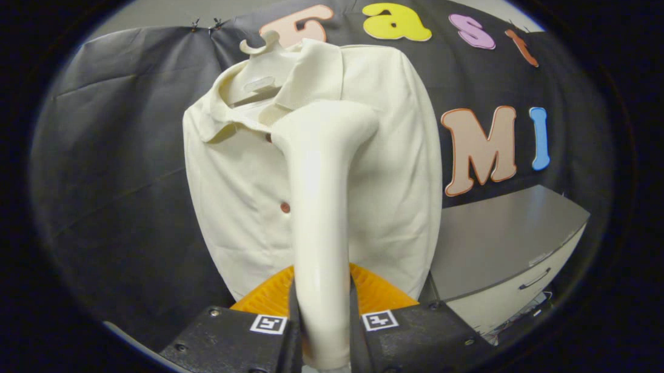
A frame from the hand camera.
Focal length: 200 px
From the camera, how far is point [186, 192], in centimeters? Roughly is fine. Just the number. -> 43
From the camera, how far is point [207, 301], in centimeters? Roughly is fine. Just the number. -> 41
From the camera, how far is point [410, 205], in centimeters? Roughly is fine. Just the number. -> 22
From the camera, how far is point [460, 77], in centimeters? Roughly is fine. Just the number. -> 44
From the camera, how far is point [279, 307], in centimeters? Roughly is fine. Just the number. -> 8
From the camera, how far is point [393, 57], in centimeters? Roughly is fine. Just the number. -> 20
